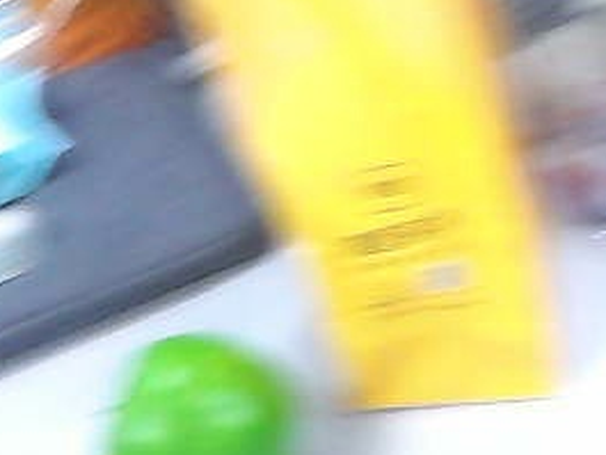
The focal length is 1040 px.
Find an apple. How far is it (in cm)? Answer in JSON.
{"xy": [200, 433], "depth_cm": 38.0}
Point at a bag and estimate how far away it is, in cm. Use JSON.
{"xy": [344, 40], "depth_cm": 35.9}
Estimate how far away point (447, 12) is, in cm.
35.5
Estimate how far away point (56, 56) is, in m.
0.779
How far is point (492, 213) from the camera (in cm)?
39.9
